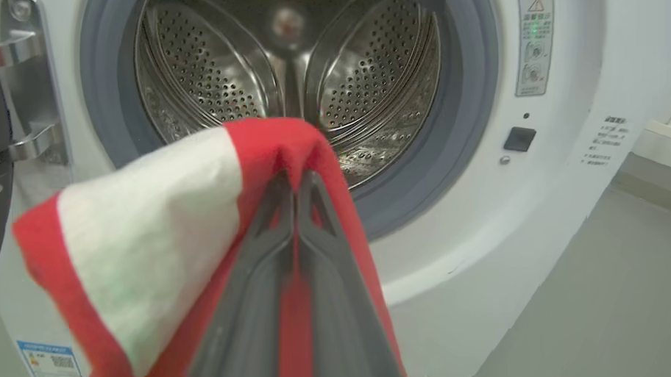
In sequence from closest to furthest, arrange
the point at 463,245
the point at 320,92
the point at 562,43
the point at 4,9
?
the point at 4,9
the point at 562,43
the point at 463,245
the point at 320,92

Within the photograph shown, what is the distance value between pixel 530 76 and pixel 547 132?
6.0 cm

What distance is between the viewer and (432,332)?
462 mm

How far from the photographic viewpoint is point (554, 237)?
0.386m

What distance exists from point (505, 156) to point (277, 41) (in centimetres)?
44.9

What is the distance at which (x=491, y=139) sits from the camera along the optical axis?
335 millimetres

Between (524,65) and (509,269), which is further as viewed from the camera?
(509,269)

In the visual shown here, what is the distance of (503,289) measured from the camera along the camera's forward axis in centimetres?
42.8

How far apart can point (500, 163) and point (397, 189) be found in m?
0.099

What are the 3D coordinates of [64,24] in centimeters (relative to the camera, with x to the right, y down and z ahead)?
(-20.2, -12.2, 24.0)

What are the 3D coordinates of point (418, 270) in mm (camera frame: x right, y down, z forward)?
(91, 90, 420)

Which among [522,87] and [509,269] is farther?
[509,269]

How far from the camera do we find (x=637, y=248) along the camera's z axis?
111.6 cm

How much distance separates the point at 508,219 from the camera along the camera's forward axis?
0.376 metres

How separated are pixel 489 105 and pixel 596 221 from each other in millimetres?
1123

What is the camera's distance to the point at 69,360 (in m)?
0.442

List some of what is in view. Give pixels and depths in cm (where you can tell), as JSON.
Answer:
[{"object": "red fabric", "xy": [142, 236]}, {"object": "drum", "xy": [290, 52], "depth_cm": 64.2}]

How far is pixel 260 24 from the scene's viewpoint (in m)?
0.604
